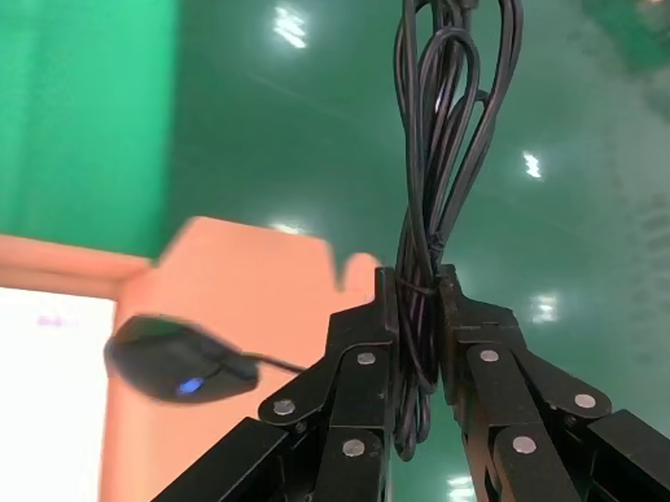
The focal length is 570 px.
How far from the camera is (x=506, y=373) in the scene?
10.4 cm

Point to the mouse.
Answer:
(175, 357)

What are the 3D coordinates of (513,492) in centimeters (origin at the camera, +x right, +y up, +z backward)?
(2.5, -3.4, -7.5)

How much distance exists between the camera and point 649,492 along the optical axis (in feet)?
0.260

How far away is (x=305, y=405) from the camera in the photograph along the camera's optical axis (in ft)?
0.331

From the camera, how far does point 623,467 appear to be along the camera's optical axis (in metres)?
0.083

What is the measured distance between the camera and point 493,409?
9.4 cm

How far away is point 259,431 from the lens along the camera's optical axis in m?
0.094

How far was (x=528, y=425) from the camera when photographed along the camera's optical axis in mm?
89

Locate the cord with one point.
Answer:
(437,132)

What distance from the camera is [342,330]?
125 mm
